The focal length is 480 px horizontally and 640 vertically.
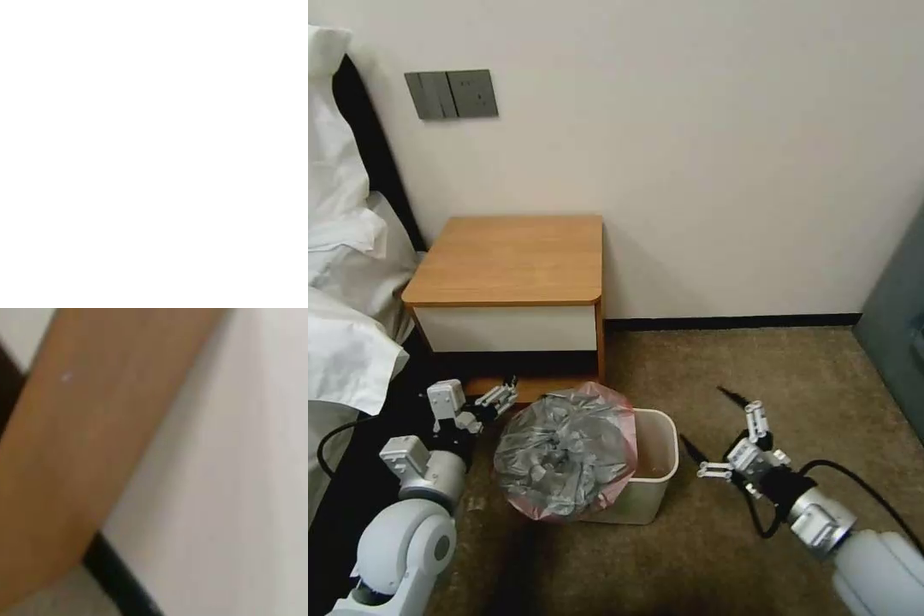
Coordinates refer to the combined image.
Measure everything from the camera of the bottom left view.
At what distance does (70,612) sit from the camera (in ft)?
2.391

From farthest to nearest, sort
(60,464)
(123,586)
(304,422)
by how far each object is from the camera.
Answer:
(123,586) → (304,422) → (60,464)

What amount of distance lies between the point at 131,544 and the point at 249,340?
11.82 inches

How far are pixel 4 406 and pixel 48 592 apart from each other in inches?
9.22

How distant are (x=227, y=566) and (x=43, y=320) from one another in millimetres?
417

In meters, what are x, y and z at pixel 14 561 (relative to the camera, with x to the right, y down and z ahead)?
(-0.170, 0.091, 0.583)

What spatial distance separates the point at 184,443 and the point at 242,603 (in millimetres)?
192

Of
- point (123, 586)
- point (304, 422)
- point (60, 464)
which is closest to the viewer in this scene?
point (60, 464)

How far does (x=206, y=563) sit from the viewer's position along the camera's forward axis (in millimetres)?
719

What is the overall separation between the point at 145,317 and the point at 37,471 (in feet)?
0.527

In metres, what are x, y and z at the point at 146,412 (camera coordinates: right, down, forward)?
(-0.011, -0.049, 0.643)

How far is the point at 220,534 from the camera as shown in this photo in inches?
27.72

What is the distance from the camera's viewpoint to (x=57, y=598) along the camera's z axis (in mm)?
728

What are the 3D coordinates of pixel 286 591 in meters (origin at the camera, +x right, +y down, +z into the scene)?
(0.181, 0.134, 0.672)

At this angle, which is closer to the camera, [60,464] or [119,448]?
[60,464]

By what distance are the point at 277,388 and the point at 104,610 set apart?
373mm

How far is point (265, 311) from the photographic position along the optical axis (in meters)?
0.644

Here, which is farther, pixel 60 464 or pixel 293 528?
pixel 293 528

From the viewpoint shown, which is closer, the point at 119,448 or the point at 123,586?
the point at 119,448

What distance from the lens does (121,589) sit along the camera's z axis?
789mm

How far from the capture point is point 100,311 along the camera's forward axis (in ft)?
1.358

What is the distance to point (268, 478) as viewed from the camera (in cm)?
66.5

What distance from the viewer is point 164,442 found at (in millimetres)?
727
